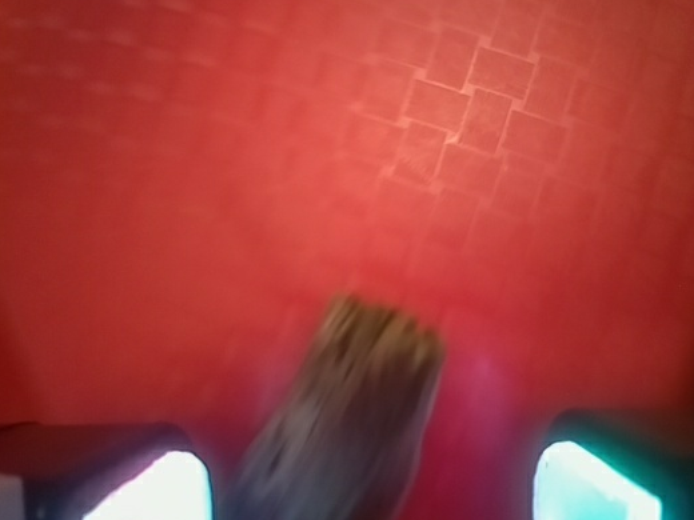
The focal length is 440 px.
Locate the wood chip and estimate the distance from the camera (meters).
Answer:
[339,454], 0.088 meters

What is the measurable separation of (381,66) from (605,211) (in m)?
0.058

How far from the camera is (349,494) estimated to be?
8.7cm

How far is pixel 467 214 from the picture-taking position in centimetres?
9.5

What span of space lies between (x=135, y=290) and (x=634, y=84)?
0.396 ft

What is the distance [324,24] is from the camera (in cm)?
9.9

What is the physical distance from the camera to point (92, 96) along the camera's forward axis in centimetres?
10.2

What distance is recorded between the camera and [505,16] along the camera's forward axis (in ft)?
0.319

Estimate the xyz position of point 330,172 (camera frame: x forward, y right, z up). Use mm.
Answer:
(97, -4, 19)

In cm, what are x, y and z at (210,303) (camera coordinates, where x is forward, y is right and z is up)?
(9.7, -3.0, -0.9)

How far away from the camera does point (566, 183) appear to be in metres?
0.094

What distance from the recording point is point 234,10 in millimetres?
100

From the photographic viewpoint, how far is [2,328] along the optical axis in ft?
0.326

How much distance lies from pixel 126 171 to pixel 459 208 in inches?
2.95

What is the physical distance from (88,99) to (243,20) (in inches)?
1.58
